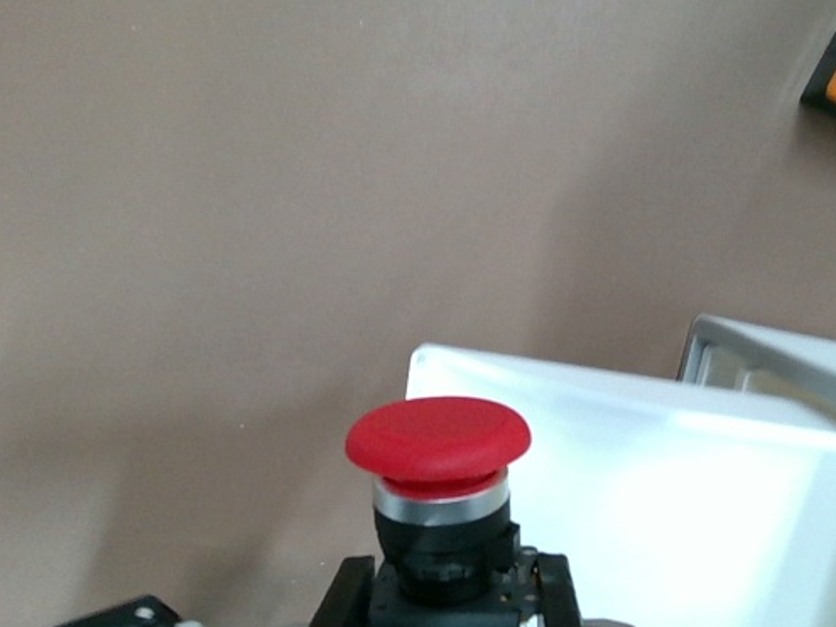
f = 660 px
- I'm about to grab the red button at pixel (434, 448). How wide is it? Reply in plain English.
- The red button at pixel (434, 448): about 1.5 inches.
